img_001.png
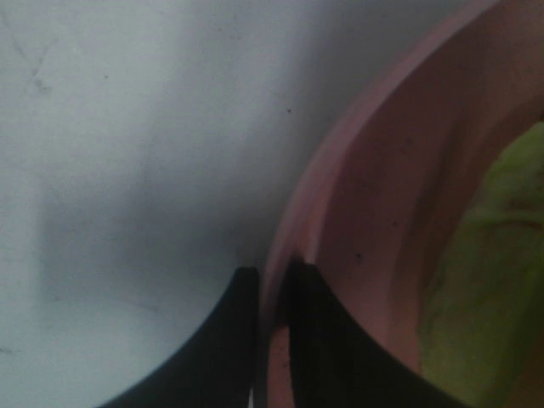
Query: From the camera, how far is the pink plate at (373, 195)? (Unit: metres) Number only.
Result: 0.123
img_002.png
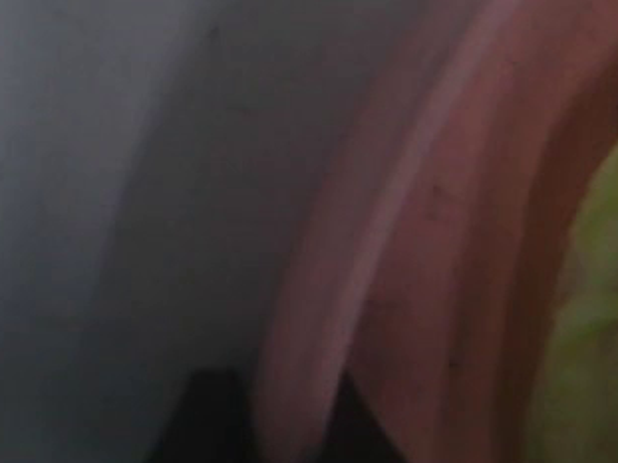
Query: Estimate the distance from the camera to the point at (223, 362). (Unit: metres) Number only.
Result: 0.131
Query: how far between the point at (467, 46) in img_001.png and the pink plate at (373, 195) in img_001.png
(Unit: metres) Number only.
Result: 0.047
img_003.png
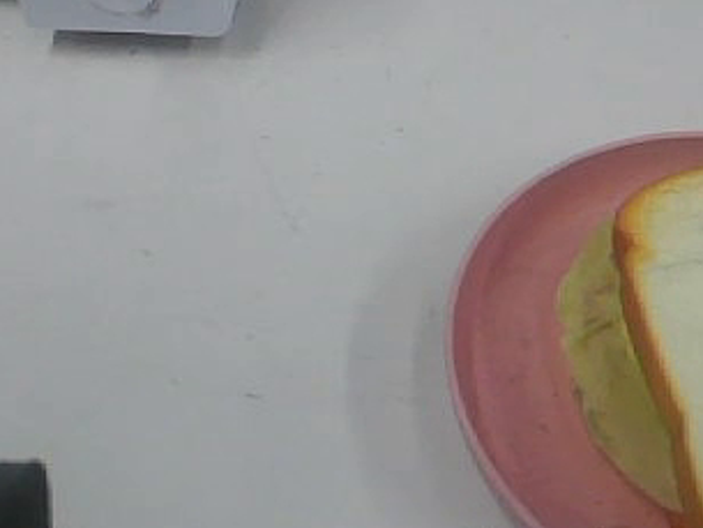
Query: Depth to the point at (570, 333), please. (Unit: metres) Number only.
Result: 0.410
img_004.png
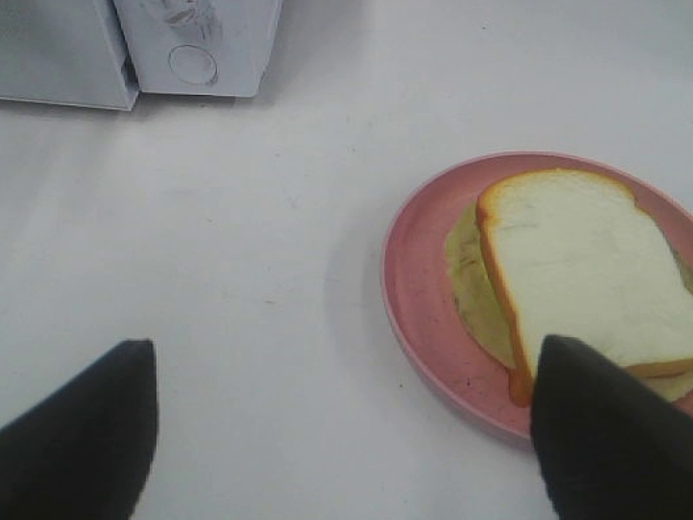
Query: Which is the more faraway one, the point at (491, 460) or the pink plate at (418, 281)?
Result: pink plate at (418, 281)
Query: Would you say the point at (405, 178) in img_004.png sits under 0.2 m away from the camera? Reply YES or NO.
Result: NO
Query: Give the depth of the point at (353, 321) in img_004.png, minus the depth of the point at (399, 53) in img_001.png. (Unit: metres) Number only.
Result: 0.299
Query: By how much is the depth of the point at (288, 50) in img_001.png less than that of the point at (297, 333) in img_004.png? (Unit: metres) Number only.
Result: 0.298
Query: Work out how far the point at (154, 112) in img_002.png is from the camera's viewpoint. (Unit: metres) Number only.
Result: 0.119
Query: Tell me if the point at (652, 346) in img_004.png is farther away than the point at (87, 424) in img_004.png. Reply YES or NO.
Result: YES
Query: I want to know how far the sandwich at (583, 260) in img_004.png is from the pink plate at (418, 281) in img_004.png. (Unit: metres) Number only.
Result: 0.099
